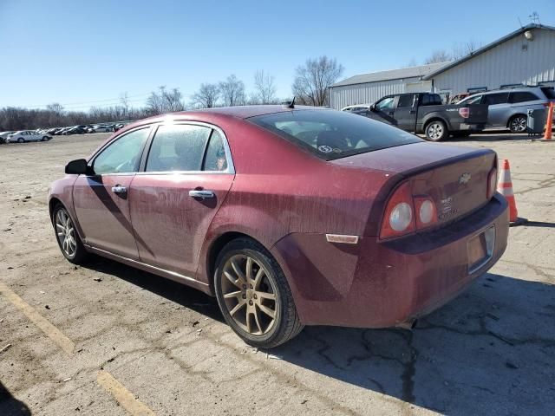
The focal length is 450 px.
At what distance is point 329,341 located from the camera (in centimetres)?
310

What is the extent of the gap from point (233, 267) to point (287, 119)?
1.16m

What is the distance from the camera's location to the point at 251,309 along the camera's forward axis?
2.98 metres

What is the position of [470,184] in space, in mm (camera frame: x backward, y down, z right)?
(-2848, -151, 1223)

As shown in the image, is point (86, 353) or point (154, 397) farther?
point (86, 353)

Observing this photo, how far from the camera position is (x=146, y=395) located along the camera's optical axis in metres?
2.62

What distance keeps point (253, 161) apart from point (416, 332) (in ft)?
5.33

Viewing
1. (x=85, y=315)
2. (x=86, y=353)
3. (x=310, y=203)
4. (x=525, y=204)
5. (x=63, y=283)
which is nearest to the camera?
(x=310, y=203)

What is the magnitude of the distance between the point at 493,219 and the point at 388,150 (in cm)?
81

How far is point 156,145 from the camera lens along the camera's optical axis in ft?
12.2

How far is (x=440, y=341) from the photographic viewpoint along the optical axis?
2.96m

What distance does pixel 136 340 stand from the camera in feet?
10.8

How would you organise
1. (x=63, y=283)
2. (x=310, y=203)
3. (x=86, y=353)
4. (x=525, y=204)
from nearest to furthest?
(x=310, y=203) < (x=86, y=353) < (x=63, y=283) < (x=525, y=204)

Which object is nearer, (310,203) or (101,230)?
(310,203)

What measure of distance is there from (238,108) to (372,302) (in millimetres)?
2003

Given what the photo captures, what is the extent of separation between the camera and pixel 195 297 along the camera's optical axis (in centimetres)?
398

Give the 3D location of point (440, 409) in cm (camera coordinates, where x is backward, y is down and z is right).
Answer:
(-231, 104, 84)

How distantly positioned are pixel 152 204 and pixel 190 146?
0.55 m

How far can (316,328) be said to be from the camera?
3287 mm

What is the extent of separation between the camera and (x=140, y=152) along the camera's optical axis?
385cm

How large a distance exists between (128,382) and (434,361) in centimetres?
188

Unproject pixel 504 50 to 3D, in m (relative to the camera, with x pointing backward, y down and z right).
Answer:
(-29.45, -10.32, 14.86)

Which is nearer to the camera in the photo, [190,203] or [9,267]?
[190,203]
